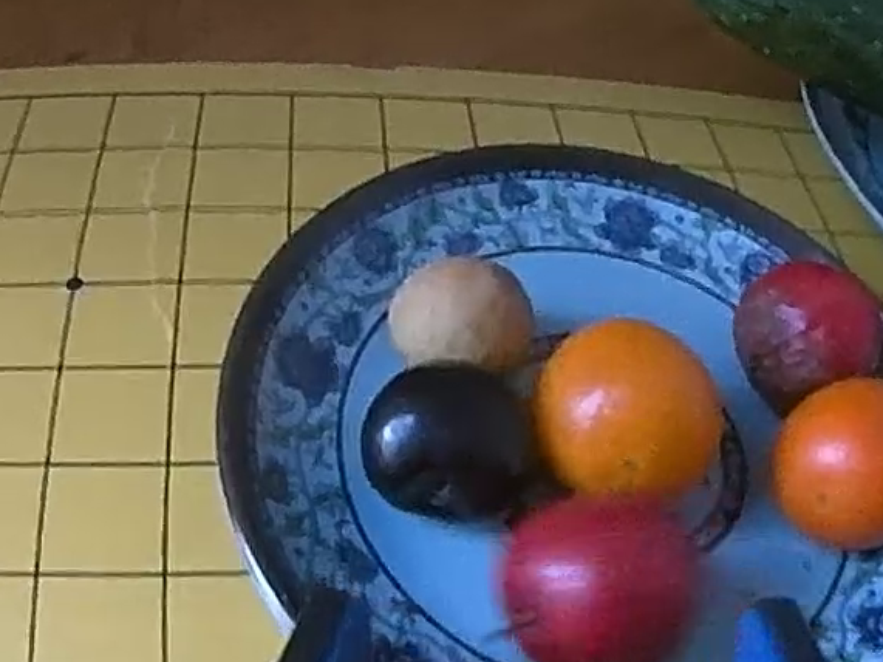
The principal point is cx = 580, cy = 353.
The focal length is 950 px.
> Relative to the camera, where is the dark plum? Axes are x right, y down, z forward; units are centimetres.
(-1.5, 1.0, 15.0)
